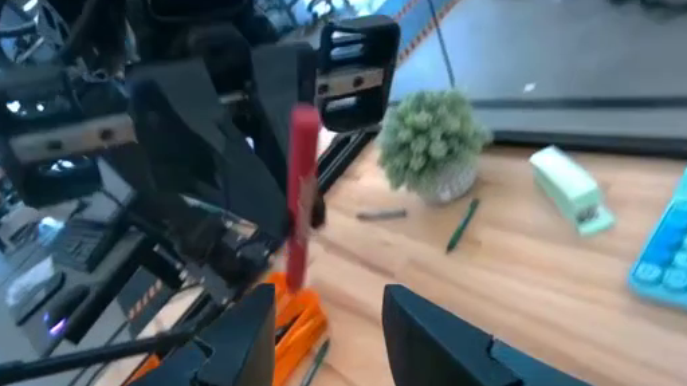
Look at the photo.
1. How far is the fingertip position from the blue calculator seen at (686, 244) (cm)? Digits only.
41.9
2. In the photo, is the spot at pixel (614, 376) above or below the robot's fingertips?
below
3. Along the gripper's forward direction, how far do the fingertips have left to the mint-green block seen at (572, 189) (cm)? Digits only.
33.2
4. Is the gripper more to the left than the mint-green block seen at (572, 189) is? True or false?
true
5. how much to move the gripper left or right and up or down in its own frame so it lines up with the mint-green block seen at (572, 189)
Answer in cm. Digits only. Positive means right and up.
[27.4, -6.3]
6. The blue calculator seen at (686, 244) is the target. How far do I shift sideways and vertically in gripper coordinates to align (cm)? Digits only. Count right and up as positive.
[32.7, -8.8]
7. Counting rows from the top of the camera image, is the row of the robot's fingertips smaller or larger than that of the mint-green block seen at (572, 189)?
larger
